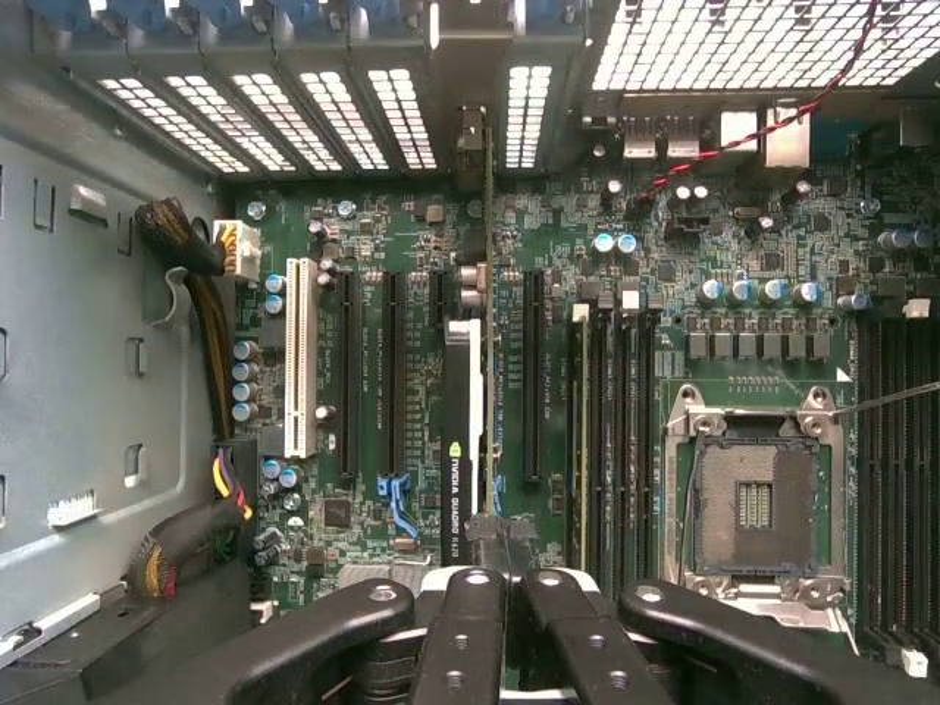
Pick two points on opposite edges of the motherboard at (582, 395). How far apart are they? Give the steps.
Physical size ~ 27.9 cm
Opposite edges: (237, 395), (879, 395)
Apparent size = 879 - 237 = 642 px
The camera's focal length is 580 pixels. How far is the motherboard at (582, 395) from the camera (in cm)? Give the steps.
Distance = focal length * physical size / apparent size = 580 * 27.9 / 642 = 25.2 cm
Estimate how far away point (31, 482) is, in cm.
16.0
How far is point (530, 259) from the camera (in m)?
0.257
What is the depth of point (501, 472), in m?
0.254
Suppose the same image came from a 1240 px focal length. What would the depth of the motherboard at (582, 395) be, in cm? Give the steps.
Distance = focal length * physical size / apparent size = 1240 * 27.9 / 642 = 53.9 cm
